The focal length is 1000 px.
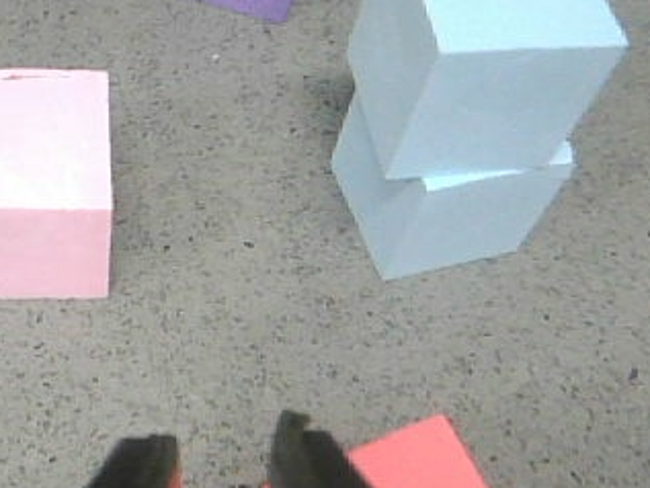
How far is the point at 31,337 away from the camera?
1.158 feet

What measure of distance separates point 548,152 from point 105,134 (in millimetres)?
151

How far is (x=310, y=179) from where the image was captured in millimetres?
416

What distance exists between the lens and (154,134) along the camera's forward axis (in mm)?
414

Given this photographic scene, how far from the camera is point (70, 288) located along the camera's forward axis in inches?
14.06

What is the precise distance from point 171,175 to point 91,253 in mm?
74

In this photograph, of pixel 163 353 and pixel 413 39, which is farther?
pixel 163 353

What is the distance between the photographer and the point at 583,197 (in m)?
0.440

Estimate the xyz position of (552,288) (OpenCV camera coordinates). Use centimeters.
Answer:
(8.9, 1.8, 41.0)

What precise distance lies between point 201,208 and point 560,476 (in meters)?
0.166

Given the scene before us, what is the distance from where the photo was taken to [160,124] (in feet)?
1.371

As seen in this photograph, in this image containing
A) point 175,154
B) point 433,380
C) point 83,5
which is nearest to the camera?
point 433,380

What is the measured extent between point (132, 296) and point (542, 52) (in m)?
0.167

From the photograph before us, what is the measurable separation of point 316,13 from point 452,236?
0.475 ft

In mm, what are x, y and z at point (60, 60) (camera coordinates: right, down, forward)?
(-114, -79, 426)

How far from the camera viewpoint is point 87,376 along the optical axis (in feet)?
1.145

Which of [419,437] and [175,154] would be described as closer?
[419,437]

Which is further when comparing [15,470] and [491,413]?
[491,413]

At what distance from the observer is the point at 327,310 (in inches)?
15.09

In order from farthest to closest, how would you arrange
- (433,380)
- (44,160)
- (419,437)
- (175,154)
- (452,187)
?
(175,154)
(433,380)
(452,187)
(44,160)
(419,437)

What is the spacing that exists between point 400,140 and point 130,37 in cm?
16.8

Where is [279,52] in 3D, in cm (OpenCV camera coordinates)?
(-2.0, -8.6, 45.2)

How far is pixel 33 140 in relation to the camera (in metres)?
0.327
